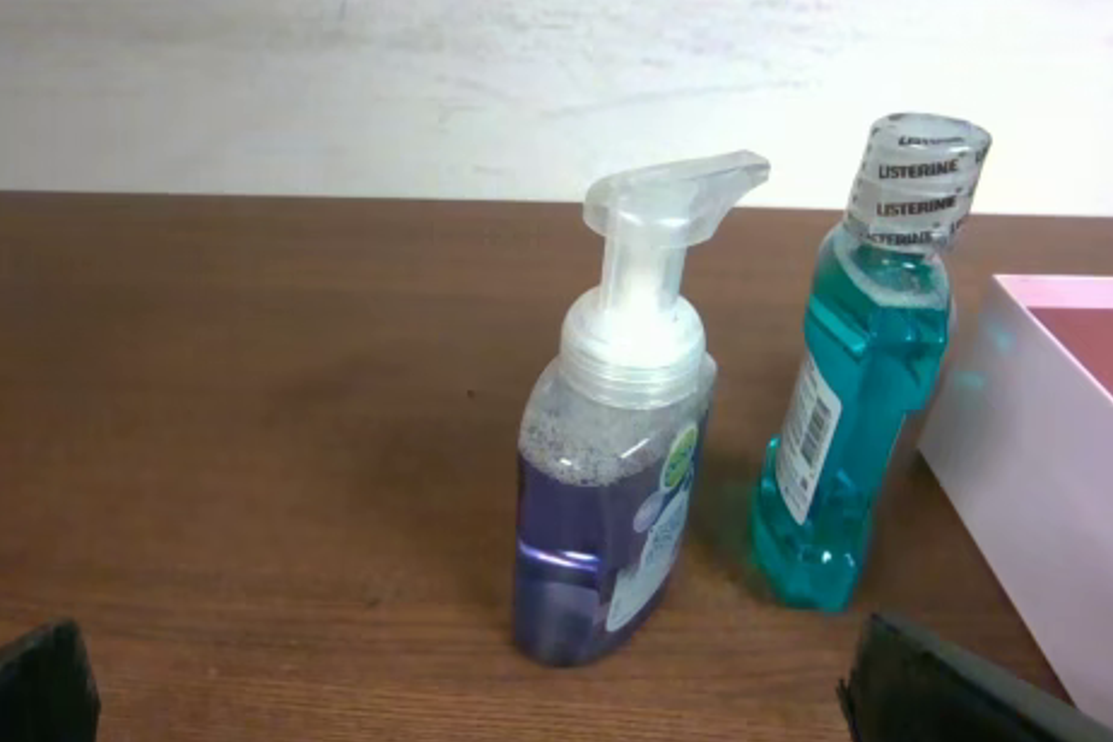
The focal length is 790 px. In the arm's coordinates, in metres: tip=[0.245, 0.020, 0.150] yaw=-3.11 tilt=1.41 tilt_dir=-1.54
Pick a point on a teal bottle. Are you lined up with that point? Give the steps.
Teal bottle: at (880, 297)
Spot straight below the gripper: below the image
Error right in the image: about 0.121 m
Error up in the image: about 0.146 m
Image right, in the arm's axes = (cos(yaw), sin(yaw)) = (cos(-3.11), sin(-3.11)) = (-1.000, -0.032)
Image up, in the arm's axes = (-sin(yaw), cos(yaw)) = (0.032, -1.000)
Move = error right * image right + error up * image up = 0.121 * (-1.000, -0.032) + 0.146 * (0.032, -1.000) = (-0.116, -0.150) m
Target = tip + move = (0.245, 0.020) + (-0.116, -0.150) = (0.129, -0.130) m
Length of the move = sqrt((-0.116)^2 + (-0.150)^2) = 0.190 m
Lined up (within 0.02 m)? 0.190 >= 0.02, so no
